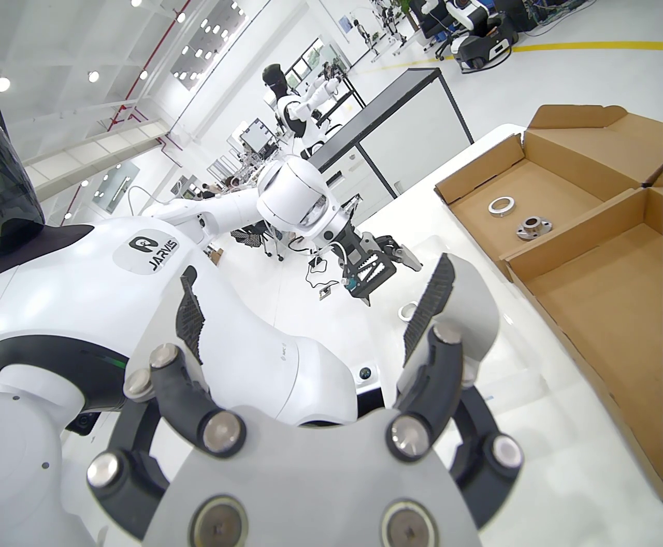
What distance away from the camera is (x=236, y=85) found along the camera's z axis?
4.737 meters

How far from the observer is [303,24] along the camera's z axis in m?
4.123

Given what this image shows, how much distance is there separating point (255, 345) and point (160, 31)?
626.4 centimetres

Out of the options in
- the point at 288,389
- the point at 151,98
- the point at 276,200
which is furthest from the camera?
the point at 151,98

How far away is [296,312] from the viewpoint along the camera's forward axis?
2.360m

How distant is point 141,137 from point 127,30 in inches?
73.32

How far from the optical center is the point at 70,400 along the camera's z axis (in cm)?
26.9

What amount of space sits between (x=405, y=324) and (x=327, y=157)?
0.768 metres

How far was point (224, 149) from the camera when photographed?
5475 mm

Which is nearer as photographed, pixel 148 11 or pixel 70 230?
pixel 70 230

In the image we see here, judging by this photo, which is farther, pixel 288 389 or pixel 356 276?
pixel 288 389

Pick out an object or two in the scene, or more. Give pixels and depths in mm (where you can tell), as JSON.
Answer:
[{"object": "matching ring", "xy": [502, 205]}, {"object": "flanged hub", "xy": [533, 228], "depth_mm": 430}]

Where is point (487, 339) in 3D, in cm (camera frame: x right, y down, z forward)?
(5.3, 2.3, 7.5)

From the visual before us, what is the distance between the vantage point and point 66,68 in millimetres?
3147

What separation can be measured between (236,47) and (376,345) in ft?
19.372

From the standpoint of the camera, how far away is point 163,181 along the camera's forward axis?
5.558m

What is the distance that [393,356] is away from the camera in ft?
1.621

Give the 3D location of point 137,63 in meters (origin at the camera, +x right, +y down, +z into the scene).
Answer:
(-3.190, -3.569, 4.102)
